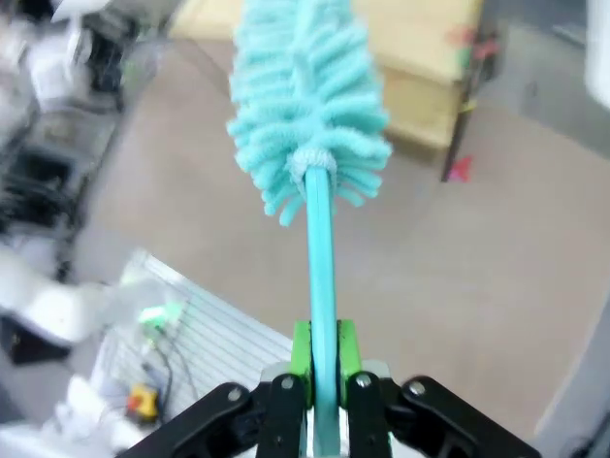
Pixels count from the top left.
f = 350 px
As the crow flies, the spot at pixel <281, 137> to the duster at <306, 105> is 1.6 cm.
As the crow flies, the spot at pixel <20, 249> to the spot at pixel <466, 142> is 244.5 cm.
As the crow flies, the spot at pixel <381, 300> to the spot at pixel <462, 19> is 47.8 cm.
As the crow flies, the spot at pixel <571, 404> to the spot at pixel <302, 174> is 175.4 cm.
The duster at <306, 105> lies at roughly 13.2 cm from the camera.
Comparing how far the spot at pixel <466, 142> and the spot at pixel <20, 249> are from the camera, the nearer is the spot at pixel <466, 142>.
